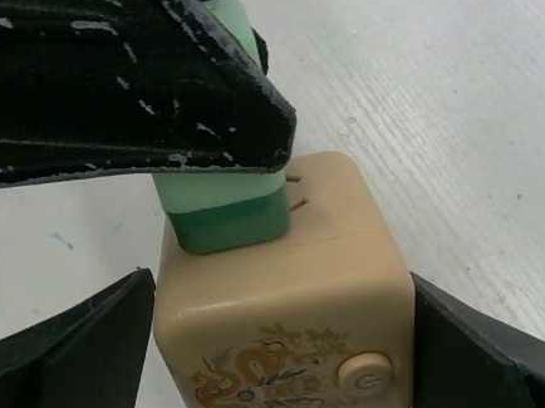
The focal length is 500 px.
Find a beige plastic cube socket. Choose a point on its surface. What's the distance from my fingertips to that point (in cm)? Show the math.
Where the fingertips would meet: at (271, 283), depth ≈ 14.9 cm
Beige plastic cube socket: at (285, 293), depth ≈ 9.8 cm
Forward = object depth - fingertip depth = 9.8 - 14.9 = -5.1 cm
Right of the fingertips ≈ 0.3 cm
Down from the fingertips ≈ -0.4 cm
Distance = √(forward² + right² + down²) = √((-5.1)² + 0.3² + (-0.4)²) = 5.1 cm
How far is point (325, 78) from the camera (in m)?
0.22
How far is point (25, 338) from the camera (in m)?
0.09
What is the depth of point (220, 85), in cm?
8.1
